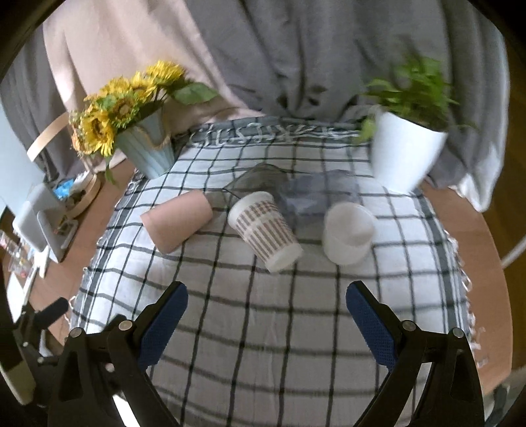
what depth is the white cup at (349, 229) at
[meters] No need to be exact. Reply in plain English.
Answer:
I'd estimate 0.23 m.
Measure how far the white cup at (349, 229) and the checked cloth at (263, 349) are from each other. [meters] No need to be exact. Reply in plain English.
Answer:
The distance is about 0.18 m.
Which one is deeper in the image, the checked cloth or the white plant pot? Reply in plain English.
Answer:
It's the white plant pot.
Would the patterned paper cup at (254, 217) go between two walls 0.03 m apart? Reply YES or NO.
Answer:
NO
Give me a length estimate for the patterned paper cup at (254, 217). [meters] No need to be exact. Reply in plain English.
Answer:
0.10 m or so.
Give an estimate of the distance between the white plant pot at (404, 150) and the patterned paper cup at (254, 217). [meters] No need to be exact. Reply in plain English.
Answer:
Looks like 0.25 m.
